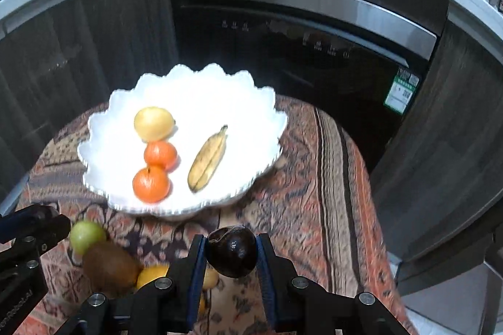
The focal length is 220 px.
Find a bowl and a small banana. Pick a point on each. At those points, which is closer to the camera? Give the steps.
Bowl: pixel (249, 113), depth ≈ 32.2 cm
Small banana: pixel (208, 160), depth ≈ 27.8 cm
Compare the depths: 27.8 < 32.2
Closer to the camera: small banana
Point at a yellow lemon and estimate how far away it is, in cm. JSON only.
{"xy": [153, 124], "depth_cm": 30.1}
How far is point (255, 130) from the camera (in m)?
0.307
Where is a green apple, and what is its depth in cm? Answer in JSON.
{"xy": [86, 236], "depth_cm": 21.3}
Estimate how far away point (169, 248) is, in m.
0.242
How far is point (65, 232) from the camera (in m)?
0.133
